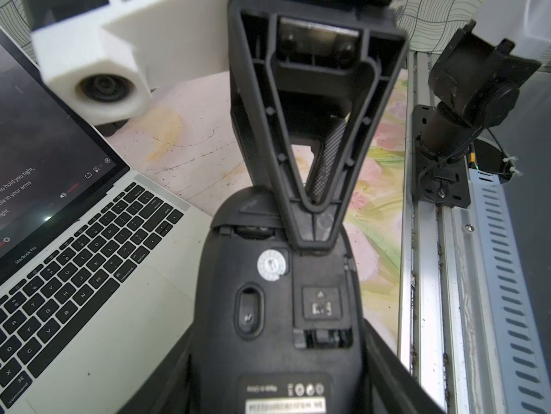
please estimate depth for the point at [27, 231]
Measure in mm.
Approx. 276 mm
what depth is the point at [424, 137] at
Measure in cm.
Approx. 34.1 cm
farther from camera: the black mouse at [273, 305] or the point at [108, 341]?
The point at [108, 341]
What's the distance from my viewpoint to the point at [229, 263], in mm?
Approx. 79 mm
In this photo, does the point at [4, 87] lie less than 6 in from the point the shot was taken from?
No
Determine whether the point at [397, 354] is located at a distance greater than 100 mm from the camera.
Yes
